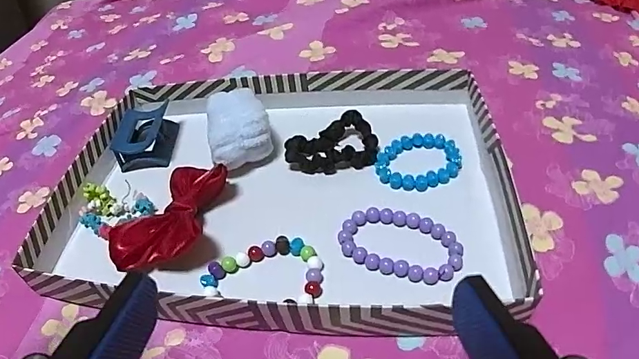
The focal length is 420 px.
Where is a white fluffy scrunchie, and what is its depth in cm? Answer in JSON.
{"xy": [237, 125], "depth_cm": 31.5}
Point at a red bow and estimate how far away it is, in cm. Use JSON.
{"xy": [149, 241], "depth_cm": 26.3}
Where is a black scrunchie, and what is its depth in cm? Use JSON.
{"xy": [318, 154], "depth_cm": 31.5}
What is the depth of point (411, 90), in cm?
36.0
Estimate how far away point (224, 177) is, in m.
0.30
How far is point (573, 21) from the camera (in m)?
0.48
